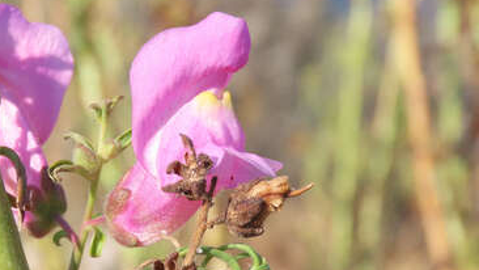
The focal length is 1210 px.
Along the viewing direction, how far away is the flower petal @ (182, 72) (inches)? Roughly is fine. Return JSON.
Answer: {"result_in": 6}
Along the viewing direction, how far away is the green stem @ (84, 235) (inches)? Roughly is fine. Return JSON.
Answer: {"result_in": 7}
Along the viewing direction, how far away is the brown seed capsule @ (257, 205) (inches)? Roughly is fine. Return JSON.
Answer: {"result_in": 6}
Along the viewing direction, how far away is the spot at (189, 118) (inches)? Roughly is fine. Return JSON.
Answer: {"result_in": 6}
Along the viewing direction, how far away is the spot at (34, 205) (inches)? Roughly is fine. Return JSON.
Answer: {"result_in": 7}
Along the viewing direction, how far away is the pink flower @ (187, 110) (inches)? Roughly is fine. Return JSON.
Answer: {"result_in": 7}
